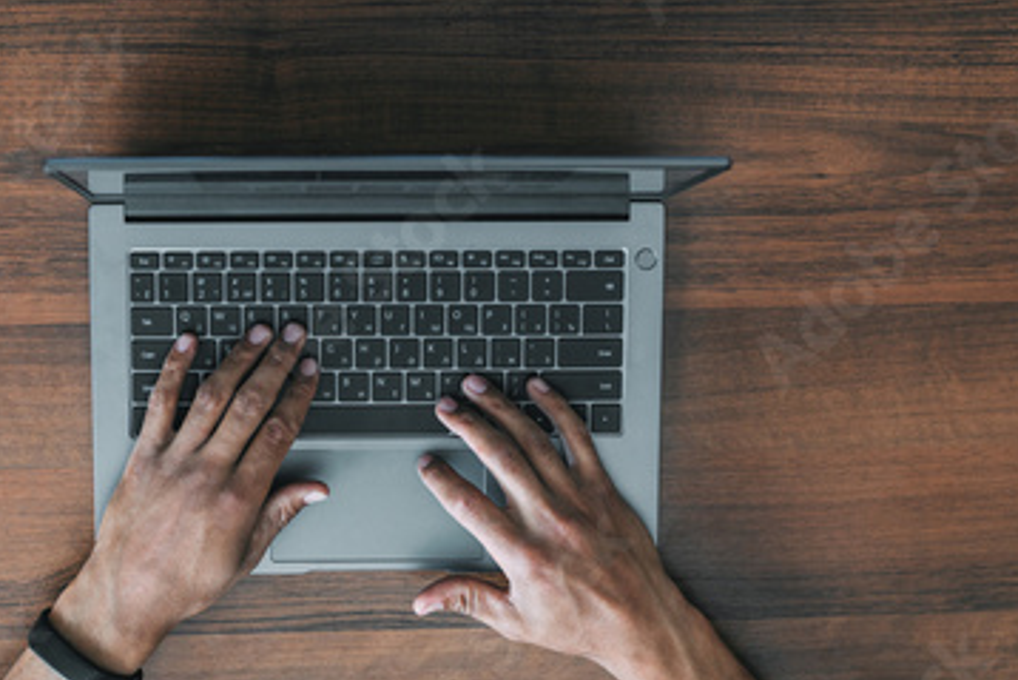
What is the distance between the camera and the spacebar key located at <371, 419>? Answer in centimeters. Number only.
64
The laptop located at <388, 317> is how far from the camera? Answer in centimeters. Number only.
64
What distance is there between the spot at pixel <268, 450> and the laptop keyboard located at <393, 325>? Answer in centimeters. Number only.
10
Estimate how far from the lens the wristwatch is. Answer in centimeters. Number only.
64
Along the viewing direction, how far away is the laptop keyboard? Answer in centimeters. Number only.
64
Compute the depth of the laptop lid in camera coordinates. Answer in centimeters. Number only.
63
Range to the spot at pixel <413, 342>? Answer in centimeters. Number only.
64
